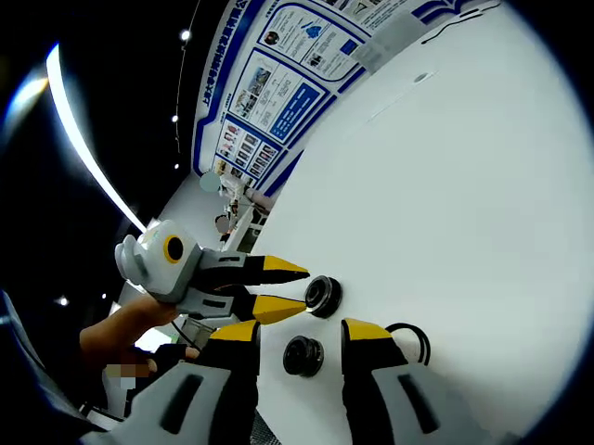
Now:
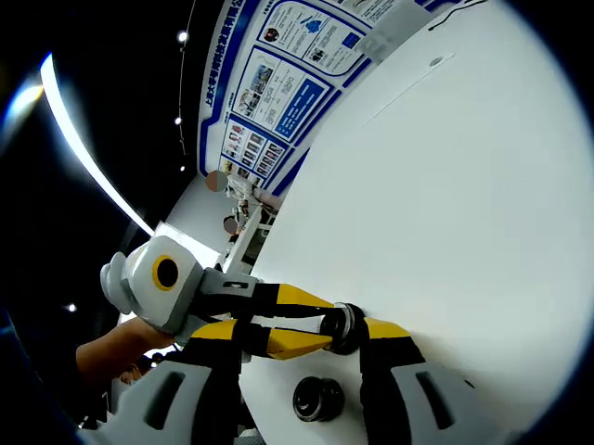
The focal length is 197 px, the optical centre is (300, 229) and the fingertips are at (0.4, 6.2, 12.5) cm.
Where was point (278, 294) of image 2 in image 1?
[264, 263]
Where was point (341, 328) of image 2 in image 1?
[321, 295]
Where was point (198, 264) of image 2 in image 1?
[197, 245]
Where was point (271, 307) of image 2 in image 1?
[258, 276]
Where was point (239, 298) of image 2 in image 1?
[232, 269]
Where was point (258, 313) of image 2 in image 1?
[247, 283]
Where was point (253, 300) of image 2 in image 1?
[244, 270]
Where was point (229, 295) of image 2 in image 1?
[224, 267]
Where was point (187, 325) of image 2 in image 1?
[187, 295]
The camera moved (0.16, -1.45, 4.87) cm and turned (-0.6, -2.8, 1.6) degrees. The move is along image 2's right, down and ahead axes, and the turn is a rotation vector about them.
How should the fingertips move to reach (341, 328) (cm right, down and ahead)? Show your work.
In image 1: (321, 295)
Lens distortion: too large to triangulate
Estimated depth ≈ 13.1 cm
Right of the camera ≈ 3.1 cm
Down from the camera ≈ 7.4 cm
From the fingertips = (right, down, depth) - fingertips = (3.1, 7.4, 13.1) - (0.4, 6.2, 12.5) = (2.7, 1.2, 0.6) cm
Is that point where the fingertips would close? maybe
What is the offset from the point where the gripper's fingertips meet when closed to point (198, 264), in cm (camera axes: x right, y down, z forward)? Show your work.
In image 1: (197, 245)
Lens distortion: too large to triangulate
Estimated depth ≈ 16.3 cm
Right of the camera ≈ -9.6 cm
Down from the camera ≈ 3.3 cm
From the fingertips = (right, down, depth) - fingertips = (-9.6, 3.3, 16.3) - (0.4, 6.2, 12.5) = (-10.0, -2.9, 3.8) cm
Is that point where the fingertips would close? no
